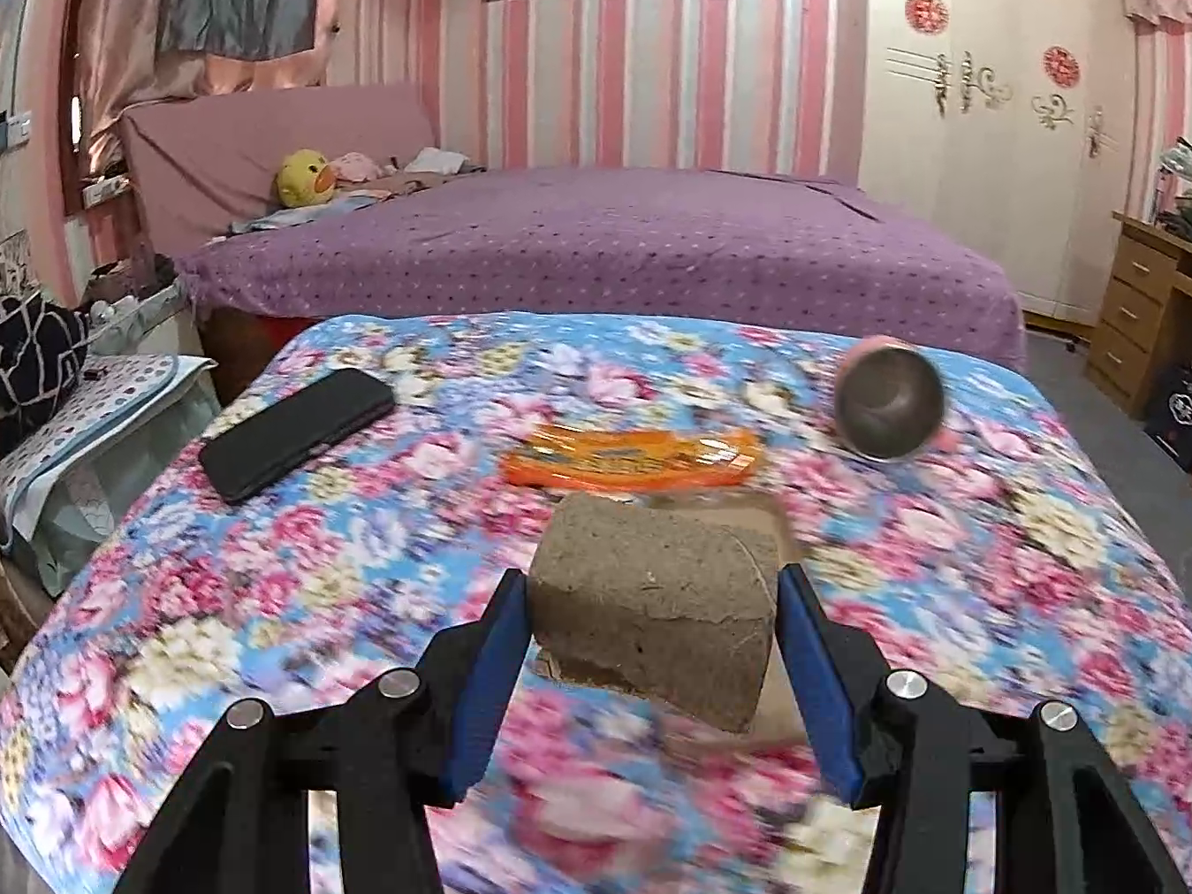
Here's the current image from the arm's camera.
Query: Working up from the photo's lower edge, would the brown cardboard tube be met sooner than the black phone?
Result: yes
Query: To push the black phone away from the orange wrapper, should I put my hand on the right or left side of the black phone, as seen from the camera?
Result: right
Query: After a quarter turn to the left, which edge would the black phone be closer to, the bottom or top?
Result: bottom
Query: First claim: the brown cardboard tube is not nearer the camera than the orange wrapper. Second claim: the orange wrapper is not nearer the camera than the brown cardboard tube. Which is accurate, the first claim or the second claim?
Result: the second claim
